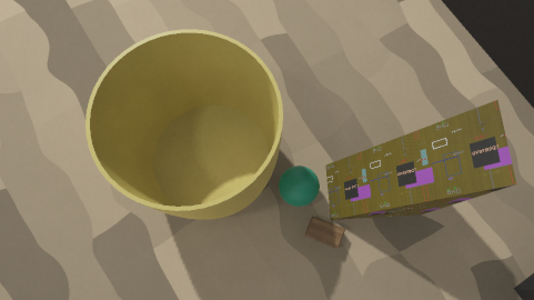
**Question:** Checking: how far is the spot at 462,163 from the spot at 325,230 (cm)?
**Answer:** 14 cm

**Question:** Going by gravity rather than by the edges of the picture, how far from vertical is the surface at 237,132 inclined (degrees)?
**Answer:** 90 deg

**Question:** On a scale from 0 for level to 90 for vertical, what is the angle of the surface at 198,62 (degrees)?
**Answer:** 88 deg

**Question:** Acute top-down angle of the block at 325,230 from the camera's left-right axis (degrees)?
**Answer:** 23 deg

